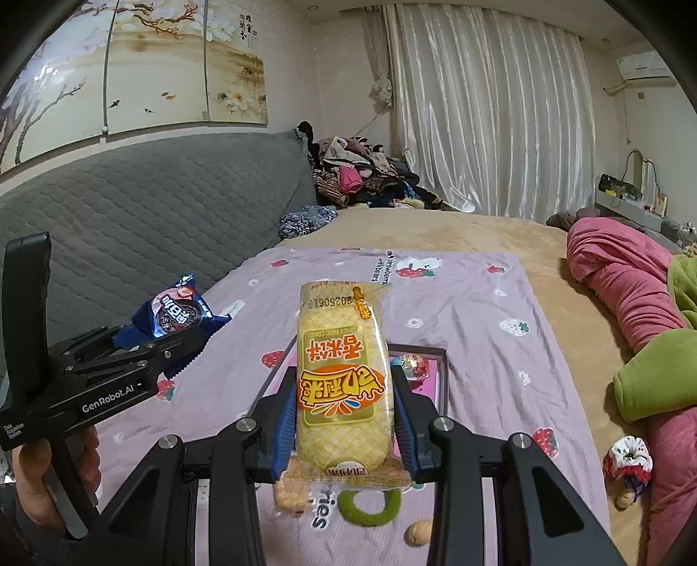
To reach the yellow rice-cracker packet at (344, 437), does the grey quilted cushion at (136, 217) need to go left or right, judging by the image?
right
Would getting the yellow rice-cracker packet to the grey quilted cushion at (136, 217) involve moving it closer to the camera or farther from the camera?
farther
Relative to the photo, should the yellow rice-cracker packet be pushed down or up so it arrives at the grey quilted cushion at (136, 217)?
up
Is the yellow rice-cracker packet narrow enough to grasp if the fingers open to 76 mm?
yes
